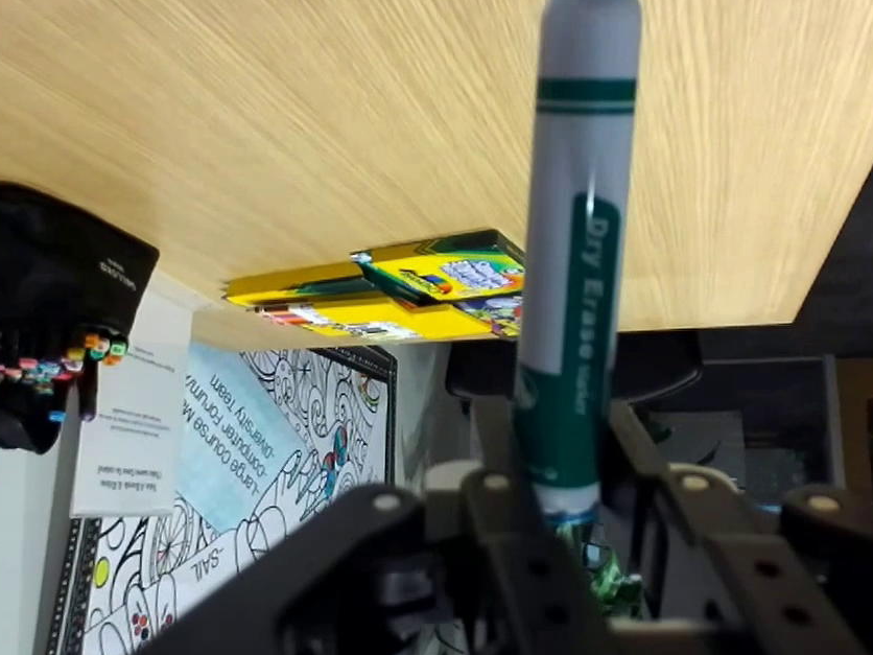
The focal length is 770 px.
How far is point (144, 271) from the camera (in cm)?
75.3
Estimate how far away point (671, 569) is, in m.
0.121
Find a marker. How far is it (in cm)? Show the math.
Position in the image: (577, 238)
Edge pixels: (526, 259), (620, 266)
Span in pixels = √((620 - 526)² + (266 - 259)²) = 94 px
Physical span ≈ 1.7 cm
Distance from the camera = focal length × physical span / span in pixels = 770 × 1.7 / 94 = 13.9 cm
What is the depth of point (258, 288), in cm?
87.6
